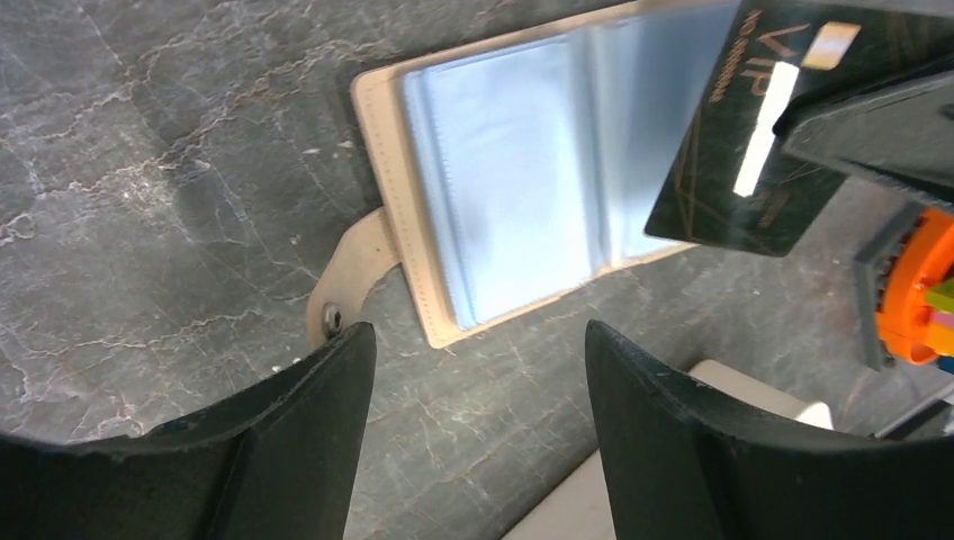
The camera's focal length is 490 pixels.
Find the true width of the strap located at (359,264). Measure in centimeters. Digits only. 1.7
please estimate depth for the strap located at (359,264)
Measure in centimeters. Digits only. 16.6
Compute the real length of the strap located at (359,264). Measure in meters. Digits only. 0.045
